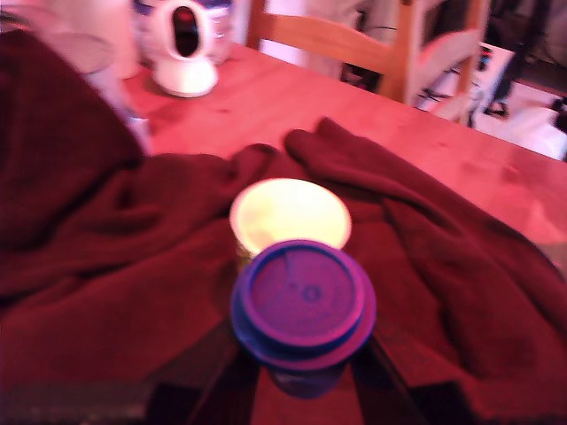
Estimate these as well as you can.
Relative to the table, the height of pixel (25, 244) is 2cm.
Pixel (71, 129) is 9cm above the table.
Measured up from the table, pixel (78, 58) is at 12cm.
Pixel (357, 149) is 3cm above the table.
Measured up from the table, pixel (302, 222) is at 5cm.
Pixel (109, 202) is 3cm above the table.
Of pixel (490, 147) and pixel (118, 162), pixel (118, 162) is higher.
